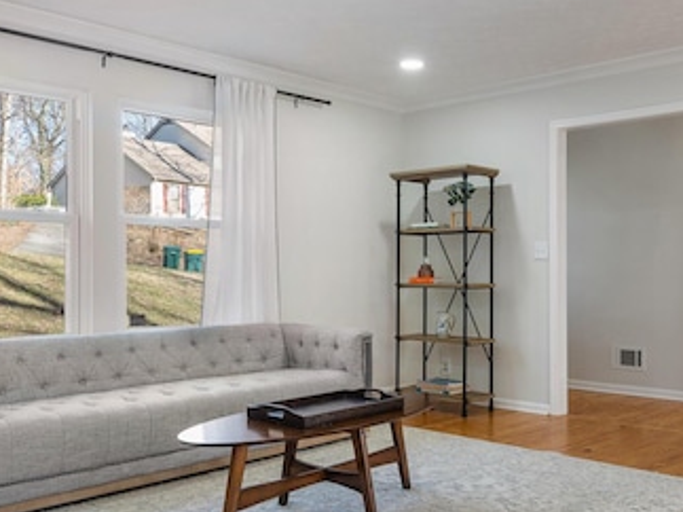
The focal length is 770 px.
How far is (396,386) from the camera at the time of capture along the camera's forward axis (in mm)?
6446

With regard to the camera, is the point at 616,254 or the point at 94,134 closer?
the point at 94,134

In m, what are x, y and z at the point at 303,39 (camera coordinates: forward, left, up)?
(4.93, 0.22, 1.36)

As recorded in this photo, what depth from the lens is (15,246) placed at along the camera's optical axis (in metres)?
4.64

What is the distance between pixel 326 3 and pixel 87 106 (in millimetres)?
1635

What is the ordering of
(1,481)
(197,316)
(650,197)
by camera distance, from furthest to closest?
1. (650,197)
2. (197,316)
3. (1,481)

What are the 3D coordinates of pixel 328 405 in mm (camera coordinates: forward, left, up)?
(3509, 49, -681)

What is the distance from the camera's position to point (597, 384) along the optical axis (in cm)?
680

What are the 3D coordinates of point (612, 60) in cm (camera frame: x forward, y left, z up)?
(516, -188, 136)

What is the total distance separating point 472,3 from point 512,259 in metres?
2.35

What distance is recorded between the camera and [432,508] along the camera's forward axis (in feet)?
11.3

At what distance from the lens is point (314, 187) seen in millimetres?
6056

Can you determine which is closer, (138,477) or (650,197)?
(138,477)

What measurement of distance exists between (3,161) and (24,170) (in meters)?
0.12

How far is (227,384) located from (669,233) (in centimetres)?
401

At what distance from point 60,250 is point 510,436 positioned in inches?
119

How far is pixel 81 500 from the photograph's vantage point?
374 cm

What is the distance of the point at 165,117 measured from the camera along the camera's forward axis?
5.26 meters

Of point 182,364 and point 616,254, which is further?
point 616,254

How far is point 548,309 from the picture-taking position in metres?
5.67

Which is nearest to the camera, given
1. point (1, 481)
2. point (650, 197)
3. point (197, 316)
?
point (1, 481)

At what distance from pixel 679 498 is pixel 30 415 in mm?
3049

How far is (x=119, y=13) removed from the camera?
15.0ft
